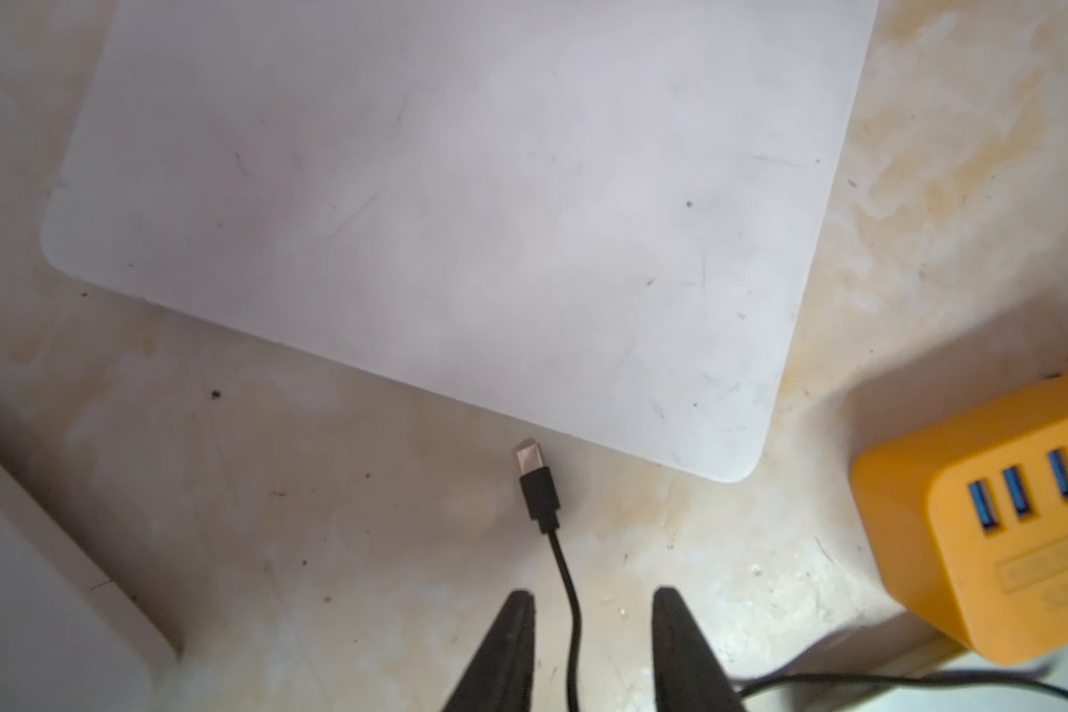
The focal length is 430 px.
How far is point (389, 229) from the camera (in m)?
0.123
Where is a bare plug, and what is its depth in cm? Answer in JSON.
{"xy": [535, 478], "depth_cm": 12.8}
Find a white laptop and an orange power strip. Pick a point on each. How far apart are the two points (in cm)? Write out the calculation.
White laptop: at (468, 221), depth ≈ 12.3 cm
Orange power strip: at (1034, 534), depth ≈ 10.8 cm
Gap across the image ≈ 16.6 cm
Depth gap = 12.3 - 10.8 = 1.5 cm
Straight-line distance = √(gap across the image² + depth gap²) = √(16.6² + 1.5²) = 16.7 cm
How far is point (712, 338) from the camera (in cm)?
12.4
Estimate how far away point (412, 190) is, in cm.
12.3
